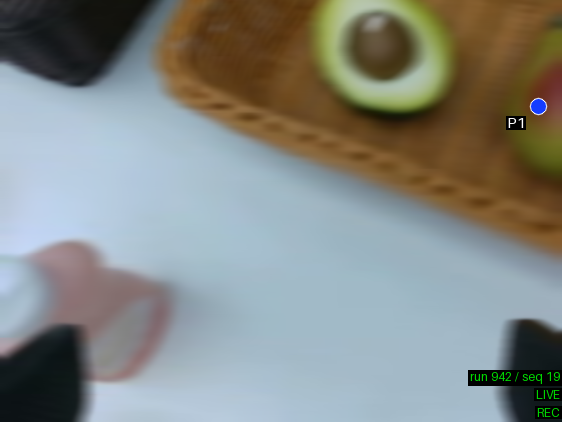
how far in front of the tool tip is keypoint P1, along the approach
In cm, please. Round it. 14 centimeters
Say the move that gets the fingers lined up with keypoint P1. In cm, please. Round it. Right 11 centimeters and up 3 centimeters
